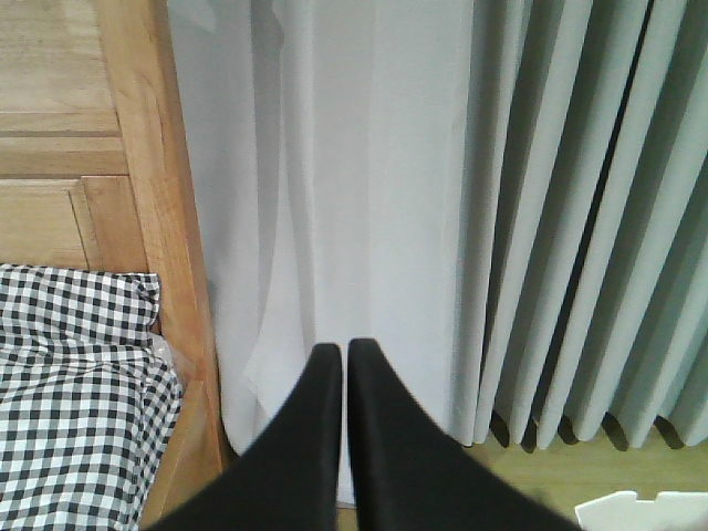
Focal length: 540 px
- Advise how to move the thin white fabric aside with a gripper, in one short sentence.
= Pinch a fold of it gently and slide it sideways without tugging, so it doesn't tear.
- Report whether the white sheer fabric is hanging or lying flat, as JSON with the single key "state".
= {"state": "hanging"}
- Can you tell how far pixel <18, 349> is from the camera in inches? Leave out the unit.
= 27.5
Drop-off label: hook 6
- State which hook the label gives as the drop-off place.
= Hook 6
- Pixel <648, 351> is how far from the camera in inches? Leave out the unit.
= 44.8
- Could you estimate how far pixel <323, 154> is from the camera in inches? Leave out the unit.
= 30.2
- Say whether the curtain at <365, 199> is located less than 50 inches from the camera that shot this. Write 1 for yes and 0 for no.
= 1
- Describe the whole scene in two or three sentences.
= A wooden frame with black-and-white checked fabric beside it stands on the left, next to white sheer fabric hanging down toward the floor. Pale grey-green pleated material fills the right side. Dark gripper fingers reach in from the bottom, above a yellowish-brown floor.
